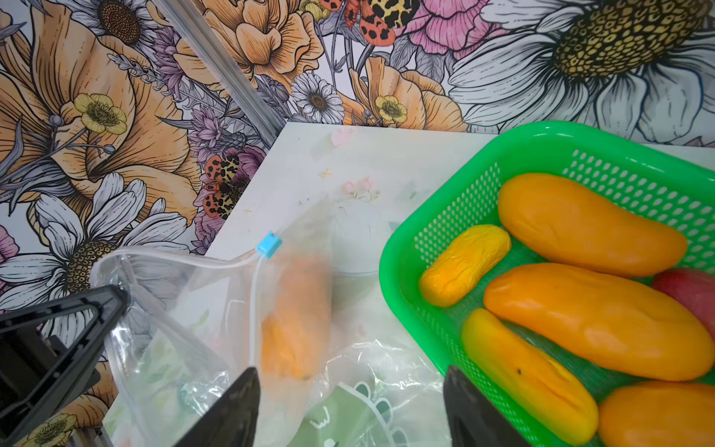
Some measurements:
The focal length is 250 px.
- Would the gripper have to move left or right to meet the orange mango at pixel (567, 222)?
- right
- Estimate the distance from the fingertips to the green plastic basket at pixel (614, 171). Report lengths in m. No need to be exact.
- Approximately 0.32 m.
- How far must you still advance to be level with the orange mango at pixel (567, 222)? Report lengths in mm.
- About 177 mm along the axis.
